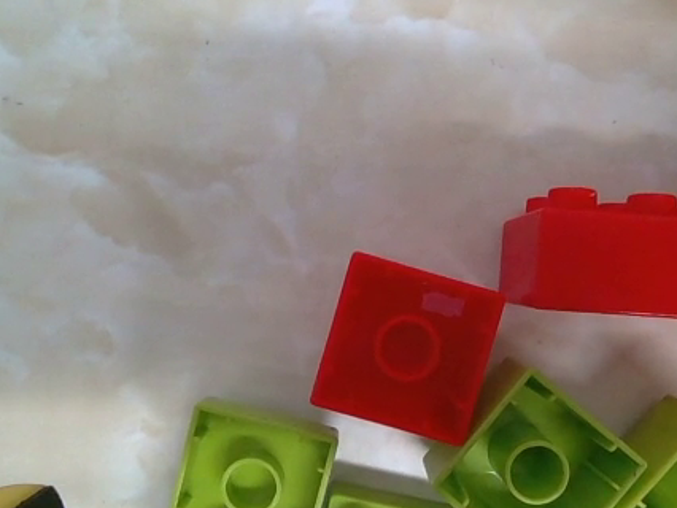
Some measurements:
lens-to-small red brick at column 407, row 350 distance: 12.5 cm.
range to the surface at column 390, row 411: 12.3 cm.
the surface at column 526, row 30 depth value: 14.8 cm.
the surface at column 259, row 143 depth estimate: 14.9 cm.
